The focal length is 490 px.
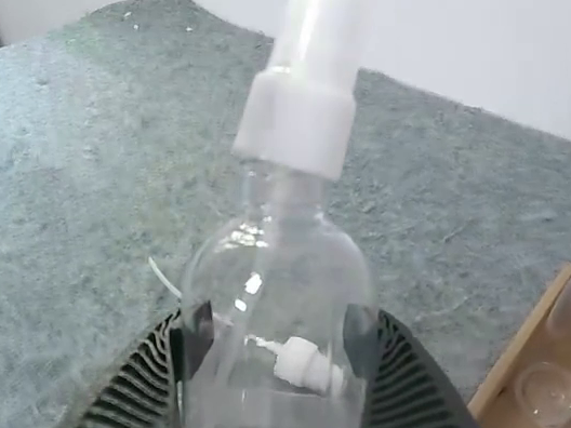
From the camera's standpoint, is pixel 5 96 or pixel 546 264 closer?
pixel 546 264

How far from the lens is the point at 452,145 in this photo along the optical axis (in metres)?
0.386

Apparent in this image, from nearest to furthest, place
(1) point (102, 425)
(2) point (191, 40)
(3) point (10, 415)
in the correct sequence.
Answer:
(1) point (102, 425) → (3) point (10, 415) → (2) point (191, 40)

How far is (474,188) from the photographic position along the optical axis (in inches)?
13.76

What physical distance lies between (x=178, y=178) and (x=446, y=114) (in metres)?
0.230

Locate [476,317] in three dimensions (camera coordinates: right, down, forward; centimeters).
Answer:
(10.9, 5.9, 27.5)

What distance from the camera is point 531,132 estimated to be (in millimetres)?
396

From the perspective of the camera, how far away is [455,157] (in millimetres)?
374

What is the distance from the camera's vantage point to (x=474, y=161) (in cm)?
37.1

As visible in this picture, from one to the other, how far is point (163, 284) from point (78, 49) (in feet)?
1.067

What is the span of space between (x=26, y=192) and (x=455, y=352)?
12.15 inches

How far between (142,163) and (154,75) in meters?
0.127

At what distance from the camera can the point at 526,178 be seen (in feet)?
1.168

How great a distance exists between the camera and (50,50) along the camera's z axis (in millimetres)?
506

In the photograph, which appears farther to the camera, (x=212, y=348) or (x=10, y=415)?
(x=10, y=415)

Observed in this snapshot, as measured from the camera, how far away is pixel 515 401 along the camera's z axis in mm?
239

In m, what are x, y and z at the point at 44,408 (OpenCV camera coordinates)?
(-0.121, 0.098, 0.251)

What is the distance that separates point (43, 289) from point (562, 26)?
1.340 ft

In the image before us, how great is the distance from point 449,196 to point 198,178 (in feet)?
0.597

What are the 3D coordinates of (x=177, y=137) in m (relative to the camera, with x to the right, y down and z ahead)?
(-0.087, -0.061, 0.396)

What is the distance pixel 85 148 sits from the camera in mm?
391

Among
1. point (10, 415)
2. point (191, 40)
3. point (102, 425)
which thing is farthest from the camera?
point (191, 40)

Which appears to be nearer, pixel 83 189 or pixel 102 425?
pixel 102 425
